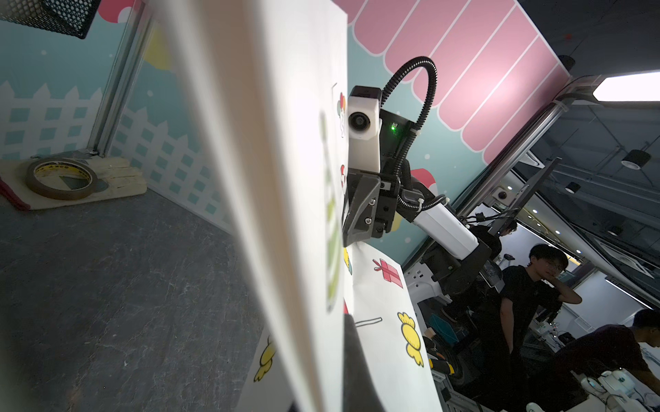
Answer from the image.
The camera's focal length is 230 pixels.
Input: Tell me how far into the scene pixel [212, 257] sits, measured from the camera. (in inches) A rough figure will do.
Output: 23 inches
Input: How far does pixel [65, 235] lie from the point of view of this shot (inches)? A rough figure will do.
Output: 17 inches
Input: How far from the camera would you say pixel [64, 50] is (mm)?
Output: 458 millimeters
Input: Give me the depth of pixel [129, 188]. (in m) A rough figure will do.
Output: 0.58 meters
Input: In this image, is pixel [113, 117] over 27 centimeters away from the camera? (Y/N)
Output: Y
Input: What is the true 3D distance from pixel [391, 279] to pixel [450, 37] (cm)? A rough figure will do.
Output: 64 centimeters
